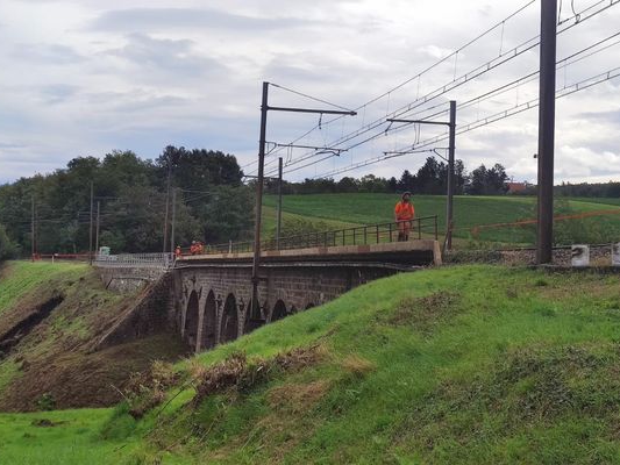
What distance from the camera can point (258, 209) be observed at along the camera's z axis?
104 ft

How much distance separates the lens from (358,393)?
1034cm

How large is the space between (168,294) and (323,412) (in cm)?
3713

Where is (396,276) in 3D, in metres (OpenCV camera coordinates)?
(2.07, 1.05, 19.46)

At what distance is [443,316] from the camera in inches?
490

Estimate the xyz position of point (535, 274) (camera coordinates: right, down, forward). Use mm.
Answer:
(4085, 769, 14704)

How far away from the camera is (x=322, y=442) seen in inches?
380

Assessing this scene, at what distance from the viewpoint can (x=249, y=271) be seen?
3406cm

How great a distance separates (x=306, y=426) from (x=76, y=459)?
4774mm

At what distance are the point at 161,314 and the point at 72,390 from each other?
14.1 metres

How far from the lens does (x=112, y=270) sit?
195 feet

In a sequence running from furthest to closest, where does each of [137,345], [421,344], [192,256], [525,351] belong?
[192,256], [137,345], [421,344], [525,351]

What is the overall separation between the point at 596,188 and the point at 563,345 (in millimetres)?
58695

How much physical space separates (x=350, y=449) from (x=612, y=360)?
2957 mm

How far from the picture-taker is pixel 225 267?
38474 mm

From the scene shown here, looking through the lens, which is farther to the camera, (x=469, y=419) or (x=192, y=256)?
(x=192, y=256)

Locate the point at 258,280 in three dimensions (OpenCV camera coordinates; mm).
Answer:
(-2011, 1897, 31739)

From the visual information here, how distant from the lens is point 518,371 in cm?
886

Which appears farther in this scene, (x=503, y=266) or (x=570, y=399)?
(x=503, y=266)

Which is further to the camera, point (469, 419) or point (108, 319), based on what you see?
point (108, 319)

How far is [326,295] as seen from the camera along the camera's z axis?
2495cm

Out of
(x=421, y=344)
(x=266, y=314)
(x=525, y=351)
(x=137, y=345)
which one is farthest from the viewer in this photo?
(x=137, y=345)

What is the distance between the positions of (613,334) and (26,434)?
41.5ft
